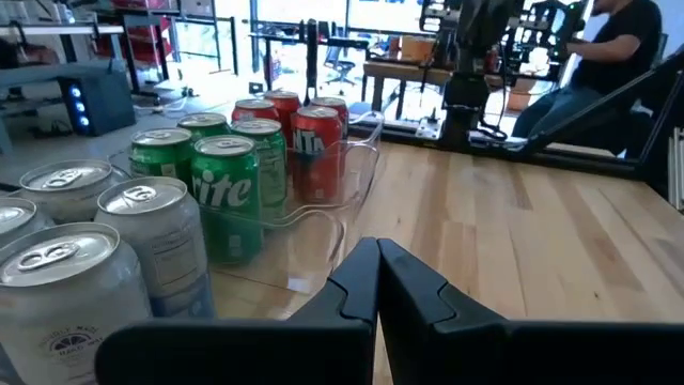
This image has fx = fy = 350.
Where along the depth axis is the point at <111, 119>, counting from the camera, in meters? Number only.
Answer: 3.121
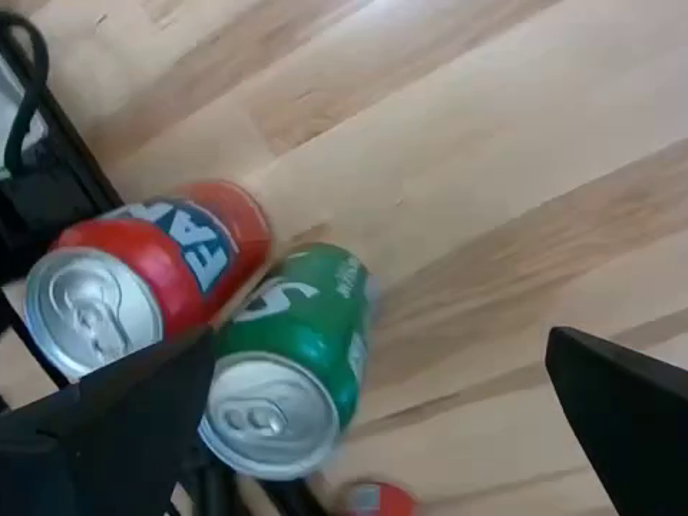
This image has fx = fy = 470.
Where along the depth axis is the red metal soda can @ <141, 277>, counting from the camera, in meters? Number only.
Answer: 0.161
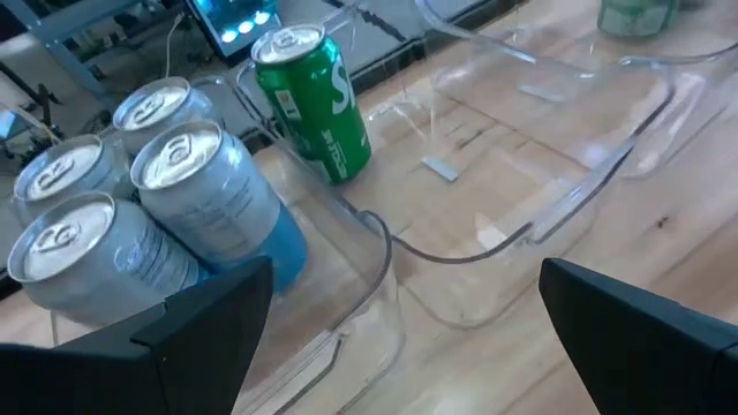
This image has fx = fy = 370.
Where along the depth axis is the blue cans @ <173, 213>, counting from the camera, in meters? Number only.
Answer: 0.201
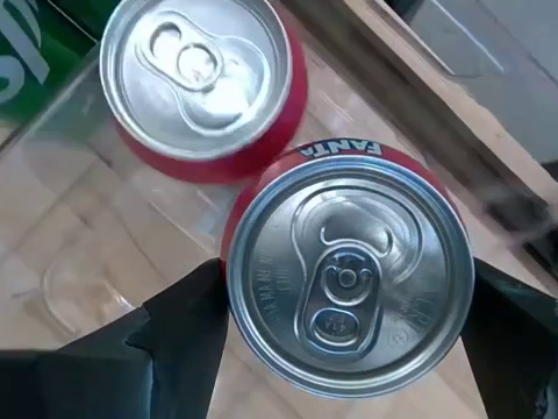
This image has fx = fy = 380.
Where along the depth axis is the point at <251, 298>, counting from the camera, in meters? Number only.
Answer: 0.085
